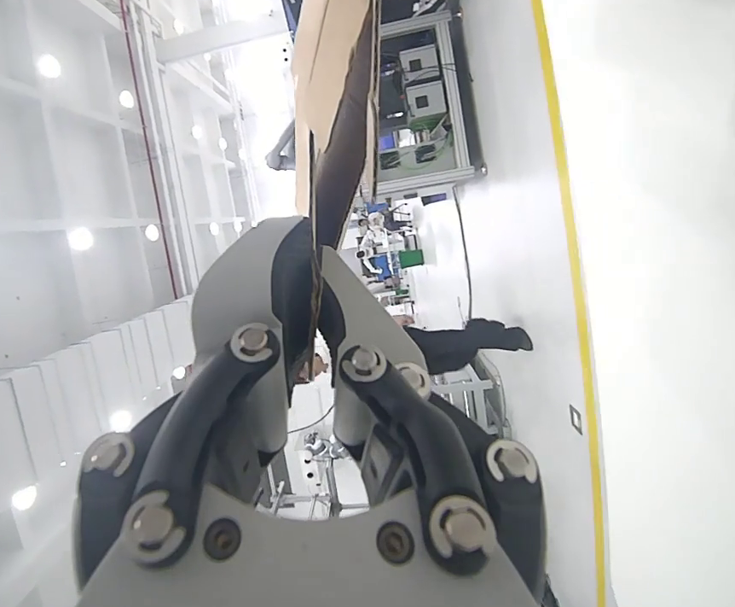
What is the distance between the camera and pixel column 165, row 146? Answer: About 16.0 ft
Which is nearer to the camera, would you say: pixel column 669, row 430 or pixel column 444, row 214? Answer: Pixel column 669, row 430
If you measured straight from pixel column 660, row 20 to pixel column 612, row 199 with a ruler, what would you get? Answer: About 0.5 ft
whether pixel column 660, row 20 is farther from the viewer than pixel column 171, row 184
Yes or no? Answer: No
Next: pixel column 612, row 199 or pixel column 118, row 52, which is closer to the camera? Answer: Pixel column 612, row 199
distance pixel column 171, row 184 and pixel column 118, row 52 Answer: About 5.8 ft
